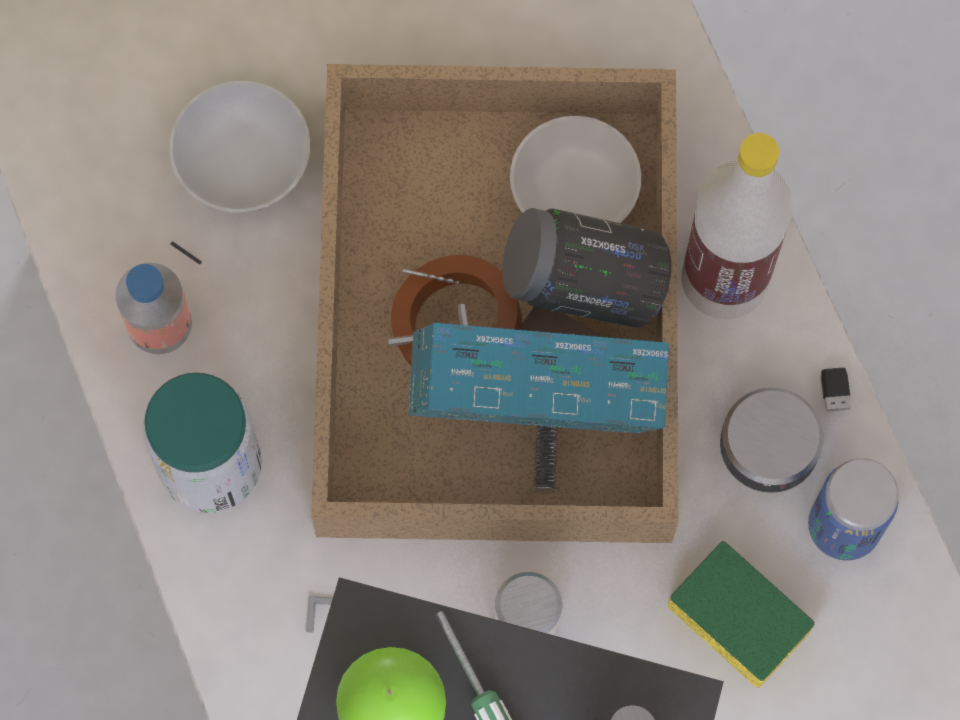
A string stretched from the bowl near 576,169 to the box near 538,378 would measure 0.27 meters.
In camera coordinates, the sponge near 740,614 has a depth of 2.24 meters.
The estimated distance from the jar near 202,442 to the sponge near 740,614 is 0.46 meters.
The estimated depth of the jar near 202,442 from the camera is 2.17 meters.
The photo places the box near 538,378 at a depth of 2.19 meters.
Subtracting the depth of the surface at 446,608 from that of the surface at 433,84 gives 0.36 meters.
